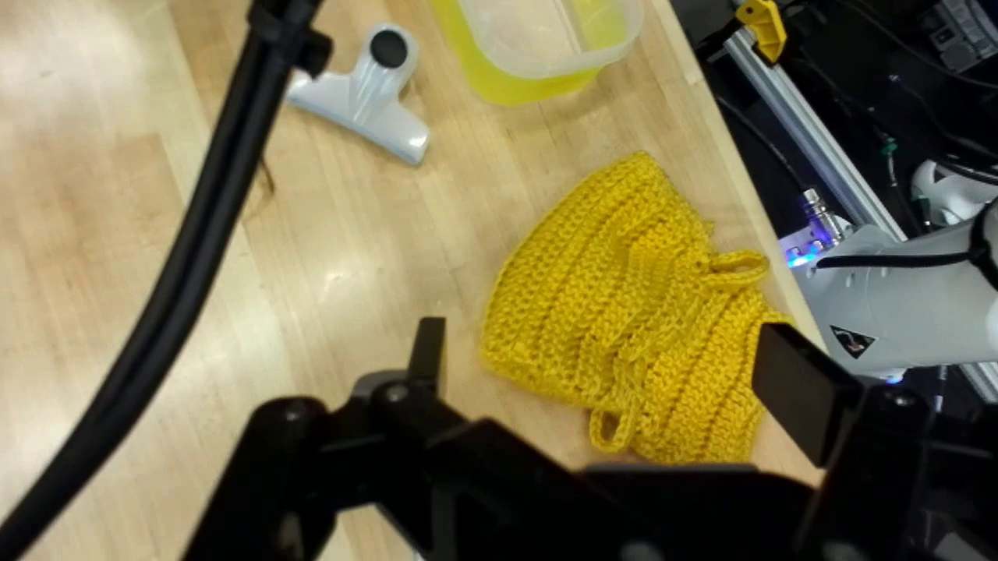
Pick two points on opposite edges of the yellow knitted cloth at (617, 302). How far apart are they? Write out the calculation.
Actual size ≈ 19.5 cm
Edges: (534, 229), (756, 426)
Size in pixels = √((756 − 534)² + (426 − 229)²) = 297 px
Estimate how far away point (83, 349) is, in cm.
29.4
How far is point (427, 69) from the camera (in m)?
0.387
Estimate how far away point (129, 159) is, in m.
0.320
